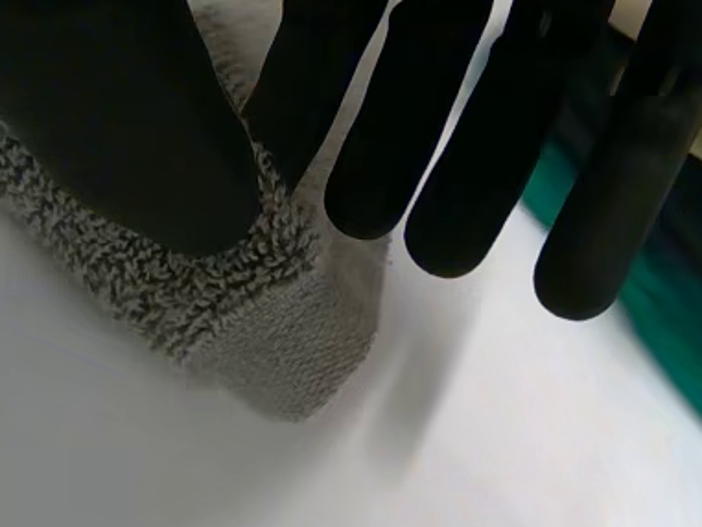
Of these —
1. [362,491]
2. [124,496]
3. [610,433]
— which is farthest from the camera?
[610,433]

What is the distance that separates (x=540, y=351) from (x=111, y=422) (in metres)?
0.138

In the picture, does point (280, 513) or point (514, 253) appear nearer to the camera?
point (280, 513)

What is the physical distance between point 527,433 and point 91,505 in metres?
0.121

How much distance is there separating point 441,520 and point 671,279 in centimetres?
13.5

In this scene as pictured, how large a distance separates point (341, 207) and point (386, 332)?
0.166ft

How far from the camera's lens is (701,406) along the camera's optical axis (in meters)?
0.257

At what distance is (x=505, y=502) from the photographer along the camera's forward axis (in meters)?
0.178

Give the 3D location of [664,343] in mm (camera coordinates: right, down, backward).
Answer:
(112, 29, -256)

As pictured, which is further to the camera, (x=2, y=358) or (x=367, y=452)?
(x=367, y=452)

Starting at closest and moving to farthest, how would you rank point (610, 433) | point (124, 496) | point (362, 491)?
point (124, 496) < point (362, 491) < point (610, 433)

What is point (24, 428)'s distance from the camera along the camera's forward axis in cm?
11.8

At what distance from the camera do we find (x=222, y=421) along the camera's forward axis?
0.141 m

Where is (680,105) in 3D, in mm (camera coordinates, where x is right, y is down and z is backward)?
(56, -27, -124)

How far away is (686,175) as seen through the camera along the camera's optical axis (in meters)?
0.220

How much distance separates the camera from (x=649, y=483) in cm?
22.0

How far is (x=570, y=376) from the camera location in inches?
8.83

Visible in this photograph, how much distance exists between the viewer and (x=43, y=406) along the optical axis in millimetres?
122

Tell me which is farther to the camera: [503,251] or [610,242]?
[503,251]

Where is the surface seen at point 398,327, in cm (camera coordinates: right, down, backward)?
(1.2, 1.7, -18.8)

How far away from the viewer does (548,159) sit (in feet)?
0.828

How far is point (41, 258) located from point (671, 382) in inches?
8.59
